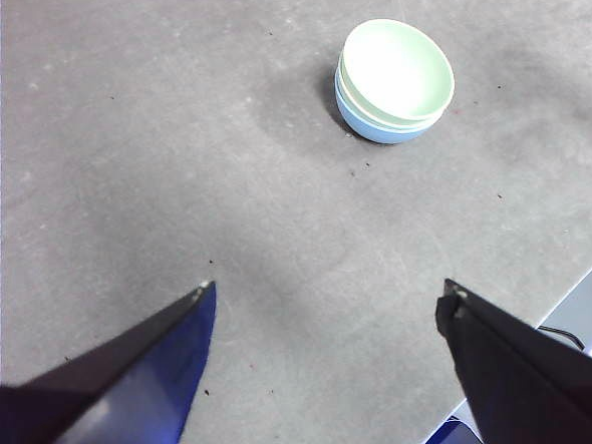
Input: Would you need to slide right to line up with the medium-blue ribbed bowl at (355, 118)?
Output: yes
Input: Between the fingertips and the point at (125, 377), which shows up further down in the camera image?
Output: the point at (125, 377)
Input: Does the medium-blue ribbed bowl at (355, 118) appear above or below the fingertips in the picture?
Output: above
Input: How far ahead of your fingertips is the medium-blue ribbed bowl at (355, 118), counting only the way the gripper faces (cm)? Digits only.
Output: 42.9
